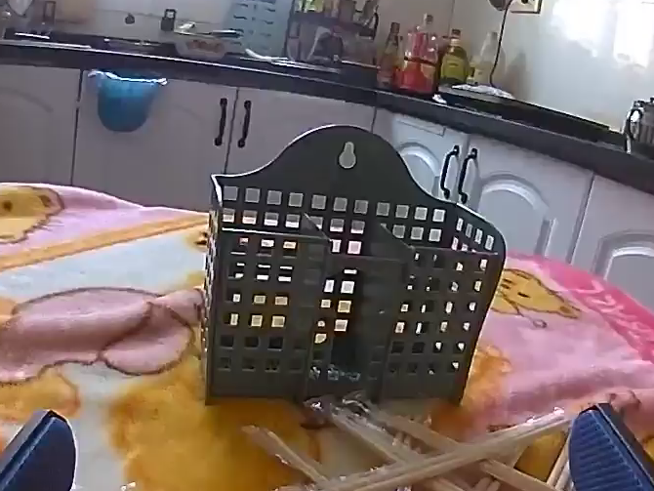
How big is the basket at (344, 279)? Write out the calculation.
True size ≈ 17.2 cm
Edges: (351, 392), (354, 127)
Size in the image = sqrt((354 - 351)^2 + (392 - 127)^2) = 265 px
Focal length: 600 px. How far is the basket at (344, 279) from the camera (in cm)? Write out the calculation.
Distance = focal length * true size / size in the image = 600 * 17.2 / 265 = 38.9 cm
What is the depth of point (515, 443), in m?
0.33
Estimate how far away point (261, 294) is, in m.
0.34
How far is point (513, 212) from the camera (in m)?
1.20
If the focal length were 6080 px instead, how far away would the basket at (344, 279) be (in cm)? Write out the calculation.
Distance = focal length * true size / size in the image = 6080 * 17.2 / 265 = 394.6 cm
